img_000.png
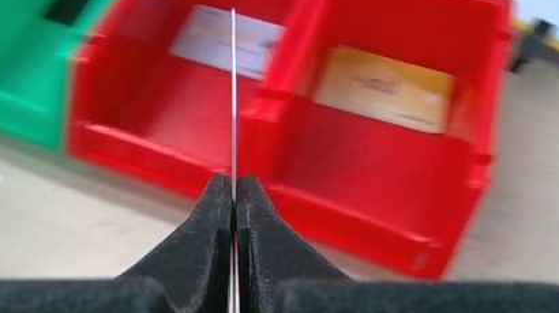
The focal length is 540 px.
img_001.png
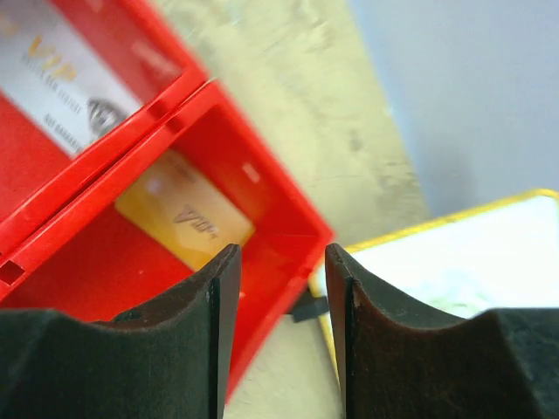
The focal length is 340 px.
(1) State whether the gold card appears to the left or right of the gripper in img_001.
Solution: left
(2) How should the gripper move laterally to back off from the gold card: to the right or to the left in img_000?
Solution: left
